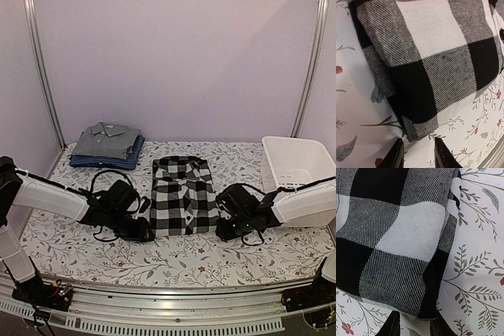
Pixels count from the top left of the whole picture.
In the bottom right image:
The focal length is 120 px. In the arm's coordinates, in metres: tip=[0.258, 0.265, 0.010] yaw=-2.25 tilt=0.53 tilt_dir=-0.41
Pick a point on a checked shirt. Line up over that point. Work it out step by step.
Checked shirt: at (384, 237)
Where the gripper would land: (415, 310)
Offset right in the picture ≈ -0.014 m
Offset up in the picture ≈ 0.061 m
Picture right, in the arm's axes = (cos(yaw), sin(yaw)) = (cos(-2.25), sin(-2.25)) = (-0.628, -0.778)
Picture up, in the arm's axes = (-sin(yaw), cos(yaw)) = (0.778, -0.628)
Move = offset right * picture right + offset up * picture up = -0.014 * (-0.628, -0.778) + 0.061 * (0.778, -0.628) = (0.056, -0.027) m
Target = tip + move = (0.258, 0.265) + (0.056, -0.027) = (0.314, 0.238) m
Length of the move = sqrt(0.056^2 + (-0.027)^2) = 0.062 m
Already lined up (within 0.02 m)? 0.062 >= 0.02, so no
